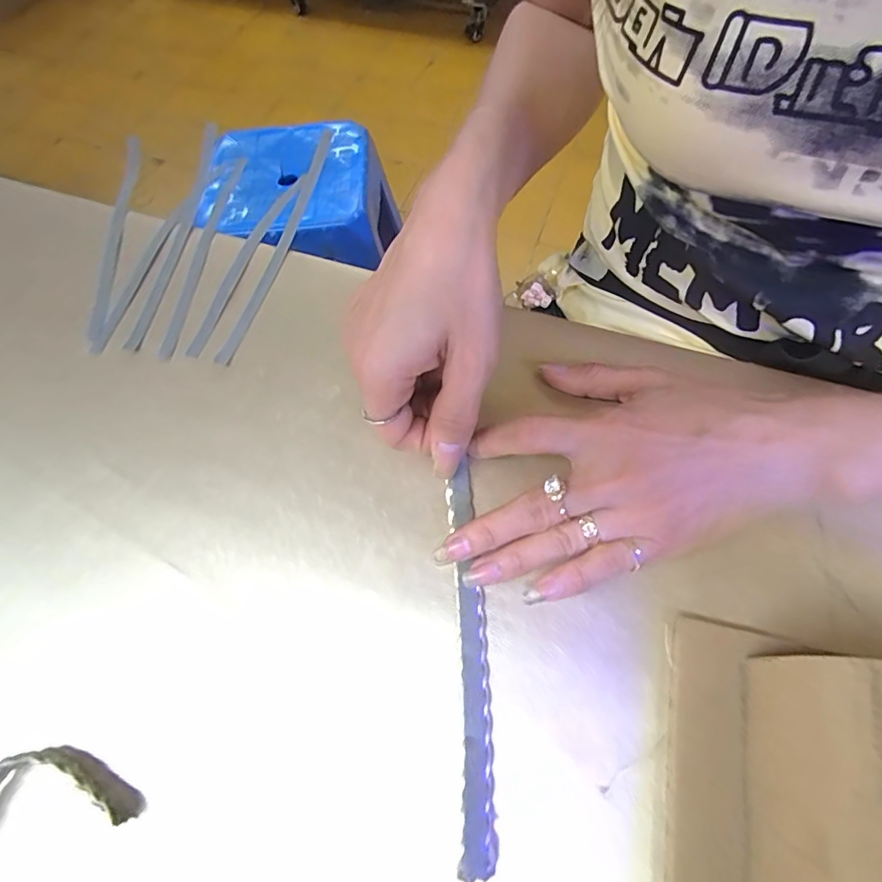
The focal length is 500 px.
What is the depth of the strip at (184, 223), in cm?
34.6
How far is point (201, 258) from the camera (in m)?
0.333
